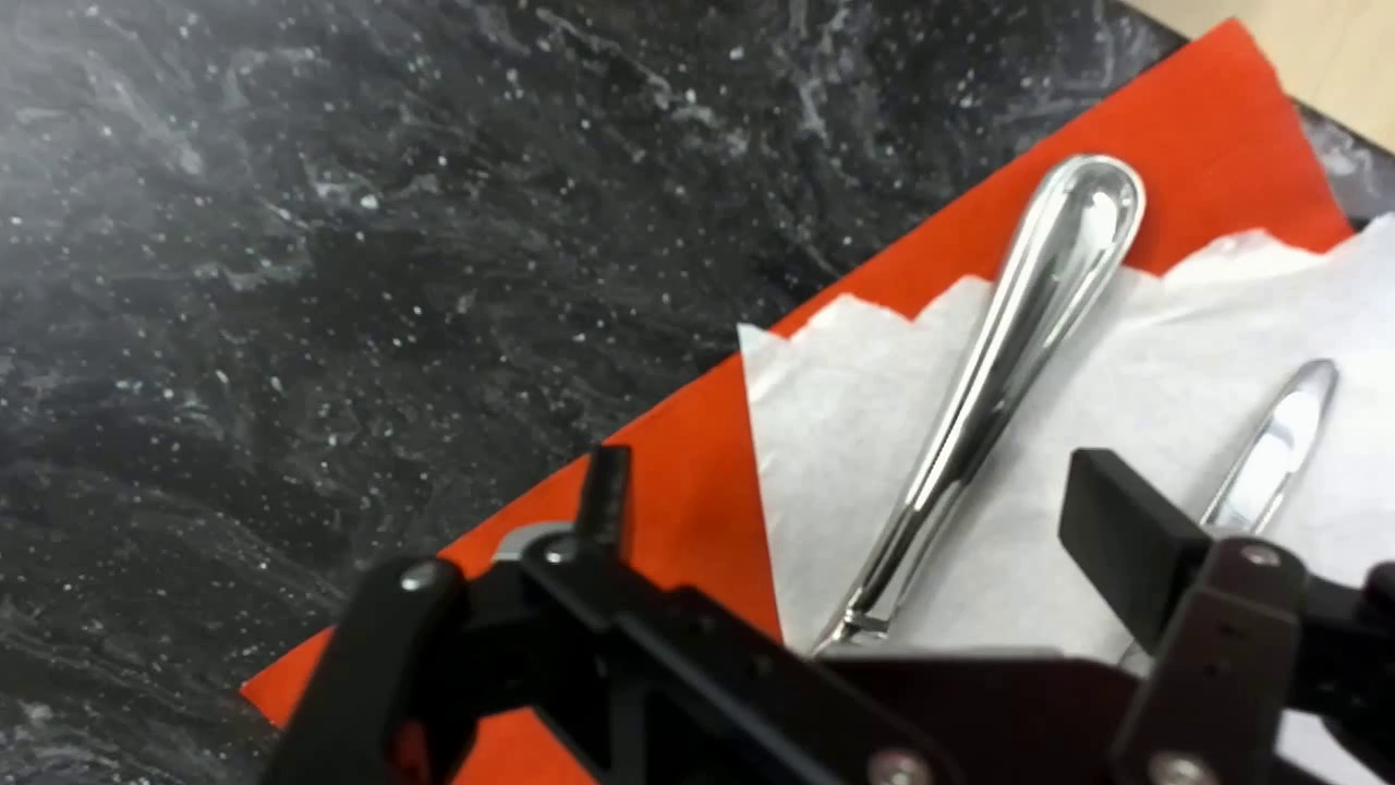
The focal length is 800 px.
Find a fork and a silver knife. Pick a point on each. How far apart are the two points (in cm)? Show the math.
Fork: pixel (1270, 453), depth: about 16.8 cm
Silver knife: pixel (986, 386), depth: about 16.6 cm
Gap across the image: about 6.2 cm
Depth gap = 16.8 - 16.6 = 0.2 cm
Distance = sqrt(gap across the image^2 + depth gap^2) = sqrt(6.2^2 + 0.2^2) = 6.2 cm
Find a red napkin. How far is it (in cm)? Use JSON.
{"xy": [699, 480], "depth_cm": 17.3}
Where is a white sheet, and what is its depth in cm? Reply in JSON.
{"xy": [827, 436], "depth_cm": 17.0}
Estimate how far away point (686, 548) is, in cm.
17.6
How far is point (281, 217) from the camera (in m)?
0.167
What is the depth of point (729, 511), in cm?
17.4
